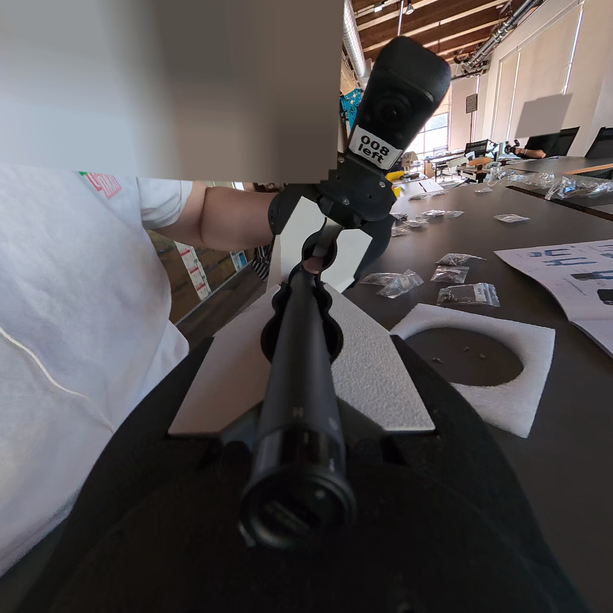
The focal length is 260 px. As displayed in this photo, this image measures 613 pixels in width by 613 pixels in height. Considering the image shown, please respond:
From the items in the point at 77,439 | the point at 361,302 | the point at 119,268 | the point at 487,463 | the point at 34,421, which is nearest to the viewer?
the point at 487,463

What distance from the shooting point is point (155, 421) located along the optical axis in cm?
6.6

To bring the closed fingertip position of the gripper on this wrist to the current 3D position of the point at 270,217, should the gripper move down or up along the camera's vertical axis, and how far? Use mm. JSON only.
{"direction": "up", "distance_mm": 56}

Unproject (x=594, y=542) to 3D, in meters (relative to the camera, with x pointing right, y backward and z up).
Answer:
(0.131, -0.118, -0.108)

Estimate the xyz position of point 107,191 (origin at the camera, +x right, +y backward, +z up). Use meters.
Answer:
(-0.189, -0.244, 0.109)

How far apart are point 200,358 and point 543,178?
3.434ft

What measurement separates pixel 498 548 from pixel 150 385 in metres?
0.28

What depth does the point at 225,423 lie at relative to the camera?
66 millimetres

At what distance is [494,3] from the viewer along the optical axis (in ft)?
14.89

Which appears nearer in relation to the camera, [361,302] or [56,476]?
[56,476]

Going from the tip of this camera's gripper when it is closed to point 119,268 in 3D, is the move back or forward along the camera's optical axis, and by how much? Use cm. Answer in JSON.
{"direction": "forward", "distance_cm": 9.0}

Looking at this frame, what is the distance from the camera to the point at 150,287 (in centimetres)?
27.9

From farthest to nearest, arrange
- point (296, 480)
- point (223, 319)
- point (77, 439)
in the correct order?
point (223, 319), point (77, 439), point (296, 480)

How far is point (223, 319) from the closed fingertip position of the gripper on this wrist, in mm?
2793

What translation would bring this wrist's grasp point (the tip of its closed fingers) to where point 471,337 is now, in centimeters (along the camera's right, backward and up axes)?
(16.2, -9.7, -4.3)

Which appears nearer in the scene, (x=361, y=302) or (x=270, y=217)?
(x=270, y=217)

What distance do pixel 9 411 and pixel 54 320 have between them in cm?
6.0

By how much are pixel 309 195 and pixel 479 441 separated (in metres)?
0.19

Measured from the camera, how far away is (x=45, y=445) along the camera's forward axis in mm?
164

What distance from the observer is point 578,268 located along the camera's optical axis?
30.4 cm

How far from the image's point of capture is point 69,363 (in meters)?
0.18

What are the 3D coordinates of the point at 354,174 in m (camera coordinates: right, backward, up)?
(0.040, -0.215, 0.110)

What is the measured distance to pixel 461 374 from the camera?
215 millimetres

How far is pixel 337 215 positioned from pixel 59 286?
8.51 inches

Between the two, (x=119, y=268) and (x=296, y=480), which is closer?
(x=296, y=480)

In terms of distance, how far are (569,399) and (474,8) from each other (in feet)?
24.61

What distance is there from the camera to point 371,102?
0.535 ft
